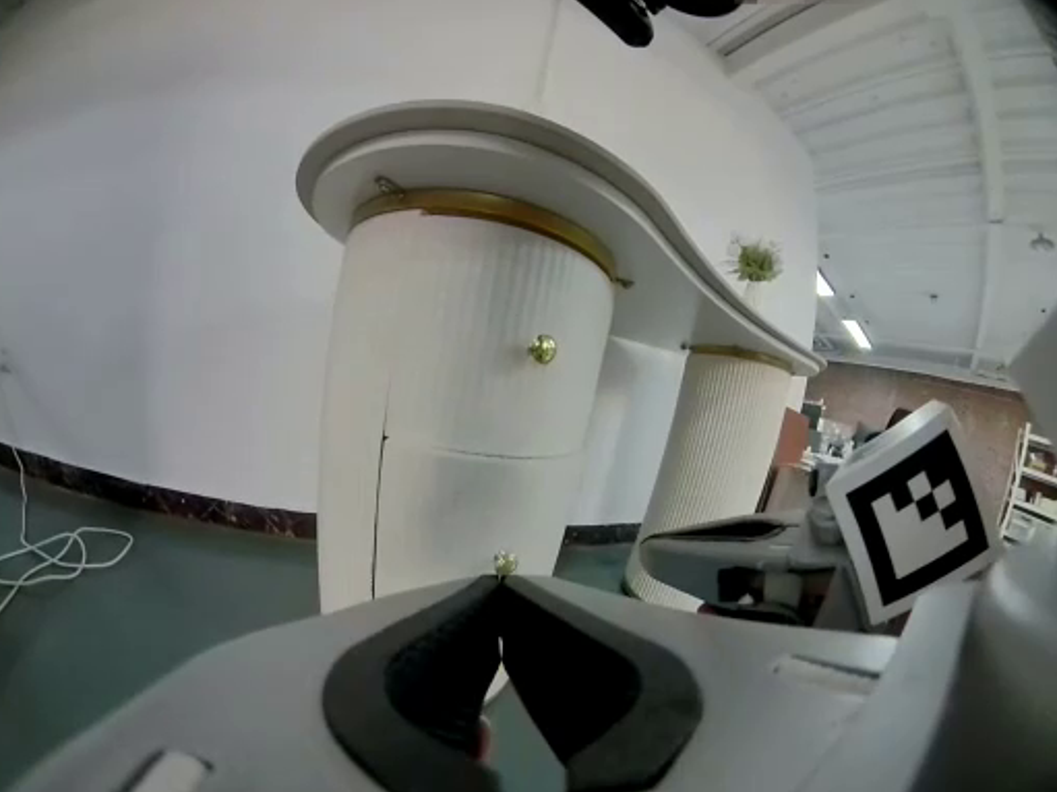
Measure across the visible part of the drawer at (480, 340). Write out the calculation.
Real size ≈ 21.5 cm
Edges: (470, 451), (491, 224)
Apparent size = √((491 − 470)² + (451 − 224)²) = 228 px
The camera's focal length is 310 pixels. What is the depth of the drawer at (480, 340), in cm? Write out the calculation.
Depth = focal length × real size / apparent size = 310 × 21.5 / 228 = 29.2 cm
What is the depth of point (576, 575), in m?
0.928
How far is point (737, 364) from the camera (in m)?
0.612
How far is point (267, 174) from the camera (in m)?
0.561
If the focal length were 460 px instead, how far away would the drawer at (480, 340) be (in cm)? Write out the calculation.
Depth = focal length × real size / apparent size = 460 × 21.5 / 228 = 43.4 cm
